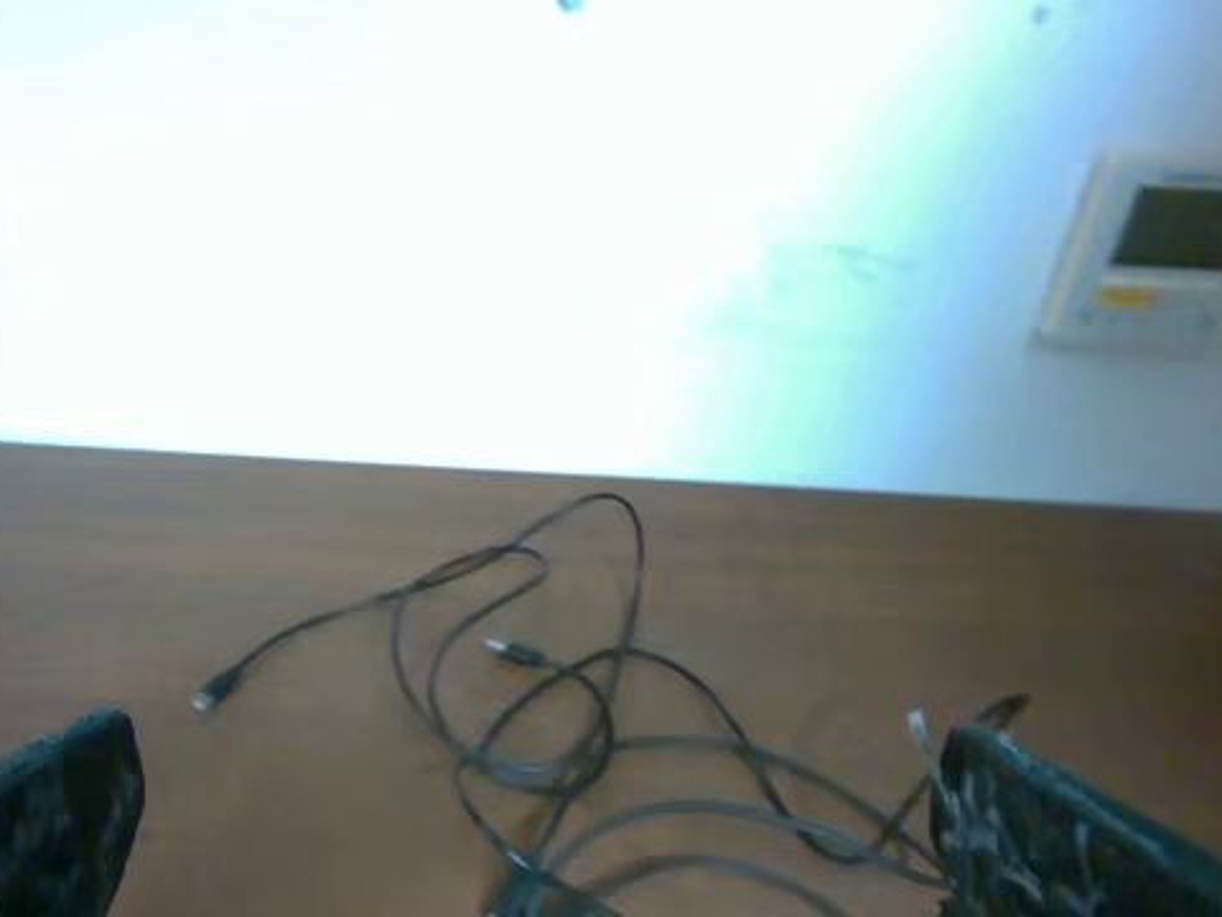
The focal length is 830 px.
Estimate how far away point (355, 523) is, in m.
0.59
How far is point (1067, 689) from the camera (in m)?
0.48
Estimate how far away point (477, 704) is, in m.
0.45
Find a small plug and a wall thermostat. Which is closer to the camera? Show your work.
Small plug: at (515, 653), depth ≈ 47.9 cm
Wall thermostat: at (1177, 227), depth ≈ 54.3 cm
Compare the depths: 47.9 < 54.3
Closer: small plug
